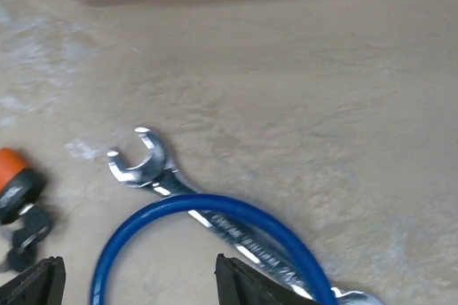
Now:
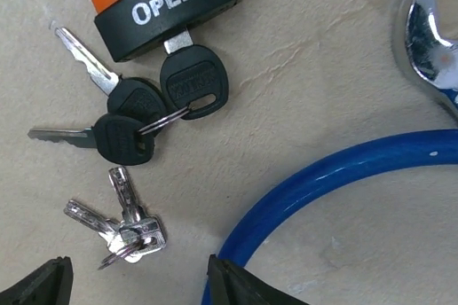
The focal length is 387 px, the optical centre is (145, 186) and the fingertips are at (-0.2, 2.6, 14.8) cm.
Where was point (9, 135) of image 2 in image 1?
out of view
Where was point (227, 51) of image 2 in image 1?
[55, 204]
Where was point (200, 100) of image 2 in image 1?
[42, 229]
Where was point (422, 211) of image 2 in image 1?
[179, 245]
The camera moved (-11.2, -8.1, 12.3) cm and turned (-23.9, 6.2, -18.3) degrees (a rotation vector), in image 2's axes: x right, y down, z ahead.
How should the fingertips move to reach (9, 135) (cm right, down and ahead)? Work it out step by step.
Match in image 1: out of view, so can't triangulate
Depth by eye ≈ 16.5 cm
Right of the camera = (x − centre x) × depth ÷ focal length = (9 − 145) × 16.5 ÷ 387 = -5.8 cm
Down from the camera = (y − centre y) × depth ÷ focal length = (135 − 186) × 16.5 ÷ 387 = -2.2 cm
From the fingertips = (right, down, depth) − fingertips = (-5.8, -2.2, 16.5) − (-0.2, 2.6, 14.8) = (-5.6, -4.8, 1.7) cm
If I closed now, would that point be between the fingertips? no
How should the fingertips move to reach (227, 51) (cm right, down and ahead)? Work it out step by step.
Match in image 1: (55, 204)
Lens distortion: small
Without the rotation = (55, 204) rotated by (23.9, -6.2, 18.3) degrees = (26, -6)
Parallax in x = 26 − 227 = -201 px
Pixels from centre = 26 − 145 = -119 px
Depth = (focal length × move right − pixels from centre × move ahead) ÷ parallax = (387 × (-11.2) − (-119) × 12.3) ÷ (-201) = (-4334.4 − (-1463.7)) ÷ (-201) = -2870.7 ÷ (-201) = 14.3 cm
Right of the camera = (x − centre x) × depth ÷ focal length = (227 − 145) × 14.3 ÷ 387 = 3.0 cm
Down from the camera = (y − centre y) × depth ÷ focal length = (51 − 186) × 14.3 ÷ 387 = -5.0 cm
From the fingertips = (right, down, depth) − fingertips = (3.0, -5.0, 14.3) − (-0.2, 2.6, 14.8) = (3.2, -7.6, -0.5) cm
If I closed now, would that point be between the fingertips? no
